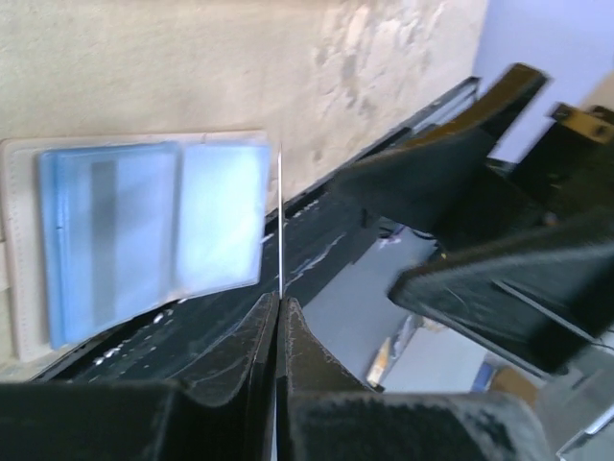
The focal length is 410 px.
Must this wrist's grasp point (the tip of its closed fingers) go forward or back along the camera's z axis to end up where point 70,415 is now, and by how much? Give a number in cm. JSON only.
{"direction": "back", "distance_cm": 11.8}

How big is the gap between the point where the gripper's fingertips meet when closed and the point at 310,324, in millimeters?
304

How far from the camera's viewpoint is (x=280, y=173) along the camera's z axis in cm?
29.7

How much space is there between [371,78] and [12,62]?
301 millimetres

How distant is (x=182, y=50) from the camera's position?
0.20 metres

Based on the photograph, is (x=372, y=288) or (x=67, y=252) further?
(x=372, y=288)

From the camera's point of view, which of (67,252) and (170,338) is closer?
(67,252)

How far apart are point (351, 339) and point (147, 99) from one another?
46.6 centimetres

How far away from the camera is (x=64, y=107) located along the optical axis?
167 mm

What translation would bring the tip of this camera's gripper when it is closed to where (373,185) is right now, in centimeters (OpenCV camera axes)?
(4.3, -4.8, 5.8)

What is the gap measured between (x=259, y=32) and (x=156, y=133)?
0.298 feet

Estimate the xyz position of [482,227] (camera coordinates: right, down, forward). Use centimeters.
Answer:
(9.1, -0.2, 21.5)

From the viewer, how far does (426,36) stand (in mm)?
457

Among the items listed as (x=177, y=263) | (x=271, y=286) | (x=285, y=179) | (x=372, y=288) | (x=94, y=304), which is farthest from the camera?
(x=372, y=288)

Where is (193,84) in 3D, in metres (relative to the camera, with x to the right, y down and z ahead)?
(-0.060, -0.077, 0.217)

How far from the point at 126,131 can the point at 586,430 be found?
2.395 feet

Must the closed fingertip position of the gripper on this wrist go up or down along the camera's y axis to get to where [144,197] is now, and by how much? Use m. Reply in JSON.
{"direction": "up", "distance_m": 0.042}

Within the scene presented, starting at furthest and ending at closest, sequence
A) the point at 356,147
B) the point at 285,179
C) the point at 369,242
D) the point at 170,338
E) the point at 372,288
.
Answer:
the point at 372,288
the point at 369,242
the point at 356,147
the point at 285,179
the point at 170,338

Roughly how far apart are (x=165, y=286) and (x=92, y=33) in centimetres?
13.6

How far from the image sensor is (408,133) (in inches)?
20.11

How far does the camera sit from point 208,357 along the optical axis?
0.09 meters

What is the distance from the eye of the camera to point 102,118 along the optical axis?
182 mm

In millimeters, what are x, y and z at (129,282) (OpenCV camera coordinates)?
(-94, 28, 216)

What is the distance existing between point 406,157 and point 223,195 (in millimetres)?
114

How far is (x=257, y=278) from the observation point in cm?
32.7

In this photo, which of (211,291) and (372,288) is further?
(372,288)

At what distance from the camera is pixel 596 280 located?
0.15m
